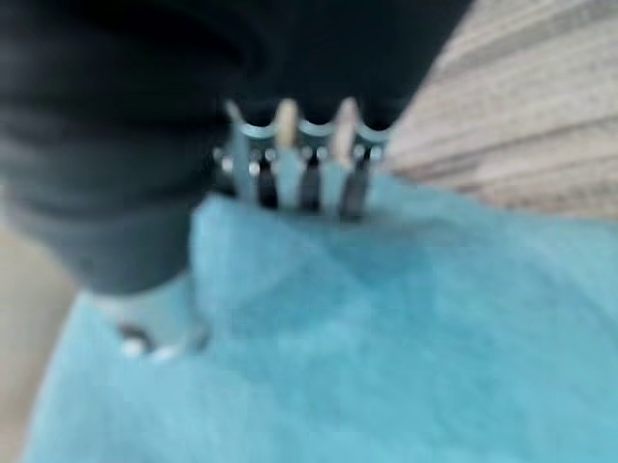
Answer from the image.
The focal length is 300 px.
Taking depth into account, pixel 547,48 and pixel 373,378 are 0.36 meters apart.
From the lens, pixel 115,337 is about 0.18 meters away.
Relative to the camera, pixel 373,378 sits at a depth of 0.14 meters.
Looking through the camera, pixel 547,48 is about 0.29 meters away.
